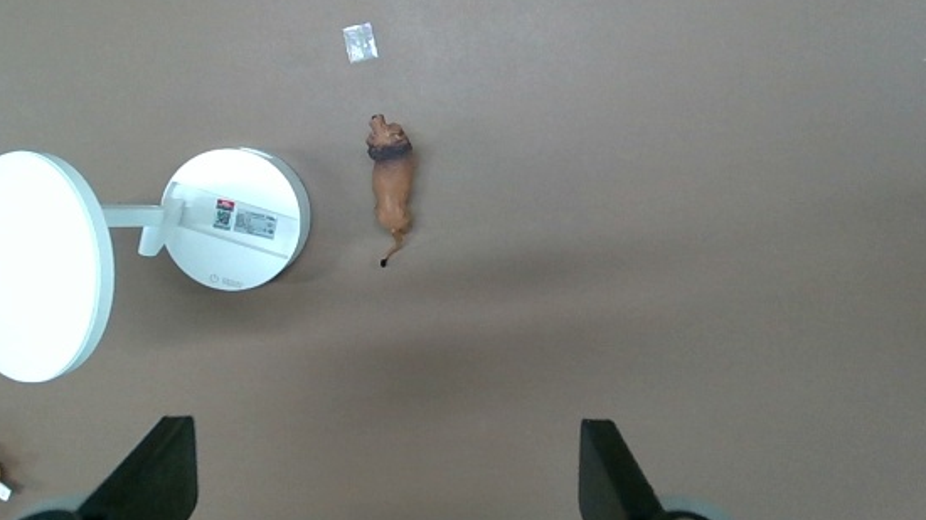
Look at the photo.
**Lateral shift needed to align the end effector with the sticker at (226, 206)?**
left 0.158 meters

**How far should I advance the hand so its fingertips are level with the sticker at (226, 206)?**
about 0.372 meters

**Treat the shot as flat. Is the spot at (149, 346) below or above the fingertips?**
above

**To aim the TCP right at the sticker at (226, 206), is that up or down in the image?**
up

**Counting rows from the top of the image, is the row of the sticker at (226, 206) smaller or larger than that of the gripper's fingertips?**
smaller

